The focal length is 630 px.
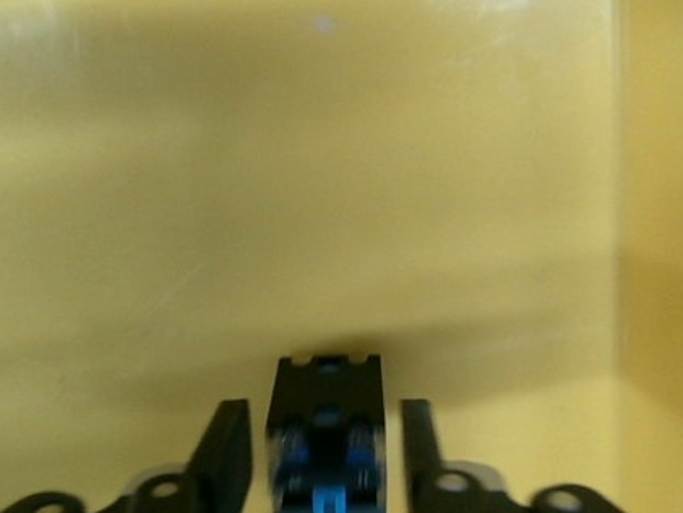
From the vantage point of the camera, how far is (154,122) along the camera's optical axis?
0.522 feet

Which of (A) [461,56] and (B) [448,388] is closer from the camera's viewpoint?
(A) [461,56]

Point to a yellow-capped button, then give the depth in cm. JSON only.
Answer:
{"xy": [325, 444], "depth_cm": 15.4}

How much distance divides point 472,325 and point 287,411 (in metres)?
0.057

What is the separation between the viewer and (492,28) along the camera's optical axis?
14.8 centimetres

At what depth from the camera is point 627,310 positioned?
171 millimetres

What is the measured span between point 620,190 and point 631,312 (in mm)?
35

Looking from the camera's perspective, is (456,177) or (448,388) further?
(448,388)

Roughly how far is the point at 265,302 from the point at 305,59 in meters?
0.068

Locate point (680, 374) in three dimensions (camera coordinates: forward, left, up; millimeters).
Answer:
(160, -88, -30)

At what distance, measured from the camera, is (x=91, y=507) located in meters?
0.207

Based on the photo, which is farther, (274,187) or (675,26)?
(274,187)

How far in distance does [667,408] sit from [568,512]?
0.078 metres

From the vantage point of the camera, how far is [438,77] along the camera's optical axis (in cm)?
15.3

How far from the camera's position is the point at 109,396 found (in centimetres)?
19.1

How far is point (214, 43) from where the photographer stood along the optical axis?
15.1 cm

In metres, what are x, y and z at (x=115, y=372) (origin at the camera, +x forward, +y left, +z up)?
(0.188, 0.065, -0.033)

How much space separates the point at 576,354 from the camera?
0.182 meters
